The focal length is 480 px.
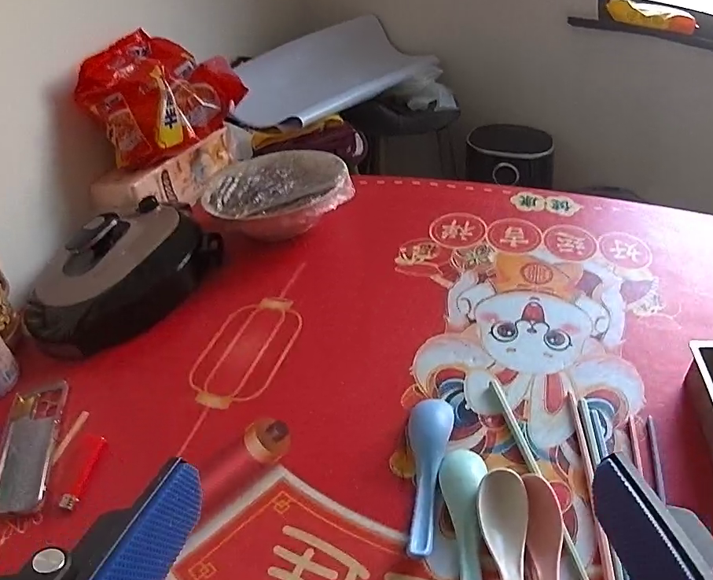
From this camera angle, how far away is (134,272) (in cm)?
52.1

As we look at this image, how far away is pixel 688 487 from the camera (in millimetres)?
290

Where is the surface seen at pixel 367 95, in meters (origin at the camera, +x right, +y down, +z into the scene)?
(0.019, -0.425, 1.001)

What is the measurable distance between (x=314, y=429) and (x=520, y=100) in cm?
117.7

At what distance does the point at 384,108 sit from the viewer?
42.74 inches

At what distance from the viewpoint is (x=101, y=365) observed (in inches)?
19.30

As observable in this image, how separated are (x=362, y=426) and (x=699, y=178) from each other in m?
1.335

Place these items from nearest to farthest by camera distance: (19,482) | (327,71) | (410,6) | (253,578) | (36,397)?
1. (253,578)
2. (19,482)
3. (36,397)
4. (327,71)
5. (410,6)

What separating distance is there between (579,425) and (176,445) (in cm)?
34.6

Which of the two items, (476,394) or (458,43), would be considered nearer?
(476,394)

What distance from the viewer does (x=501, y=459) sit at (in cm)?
34.5

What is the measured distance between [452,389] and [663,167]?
1.206 m

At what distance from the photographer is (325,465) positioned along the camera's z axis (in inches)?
14.34

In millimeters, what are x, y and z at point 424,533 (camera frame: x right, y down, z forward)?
(44, 166, 299)

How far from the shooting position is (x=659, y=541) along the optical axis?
0.073m

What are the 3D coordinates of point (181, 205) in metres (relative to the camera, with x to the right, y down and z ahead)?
(-0.250, -0.122, 0.654)

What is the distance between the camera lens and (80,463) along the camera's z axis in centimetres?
37.9

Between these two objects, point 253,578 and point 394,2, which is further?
point 394,2

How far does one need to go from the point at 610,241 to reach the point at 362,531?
46.3cm

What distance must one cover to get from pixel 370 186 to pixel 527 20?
2.621ft

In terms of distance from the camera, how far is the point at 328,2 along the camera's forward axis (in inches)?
49.23

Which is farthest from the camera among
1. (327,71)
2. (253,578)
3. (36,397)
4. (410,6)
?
(410,6)
